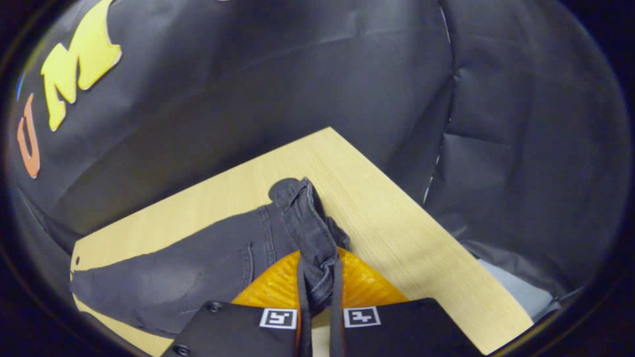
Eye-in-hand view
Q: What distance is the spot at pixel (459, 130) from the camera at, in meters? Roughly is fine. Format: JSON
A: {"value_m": 0.55}
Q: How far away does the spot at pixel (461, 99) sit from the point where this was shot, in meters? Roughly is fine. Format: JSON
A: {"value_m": 0.47}
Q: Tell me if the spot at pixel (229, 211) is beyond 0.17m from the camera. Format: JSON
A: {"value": true}
